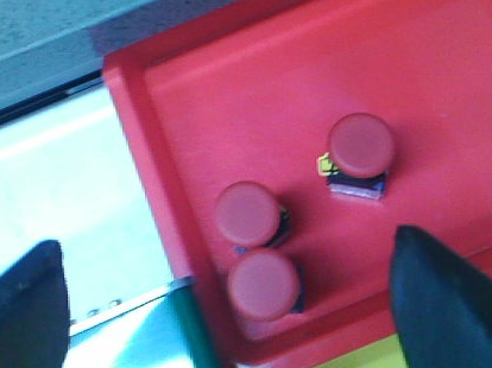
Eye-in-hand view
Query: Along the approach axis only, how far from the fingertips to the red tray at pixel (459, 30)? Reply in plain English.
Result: Only counting the approach direction, the red tray at pixel (459, 30) is forward of the fingertip plane by 0.320 meters.
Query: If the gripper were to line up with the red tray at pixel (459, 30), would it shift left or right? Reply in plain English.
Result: In this image, the red tray at pixel (459, 30) sits on the gripper's right.
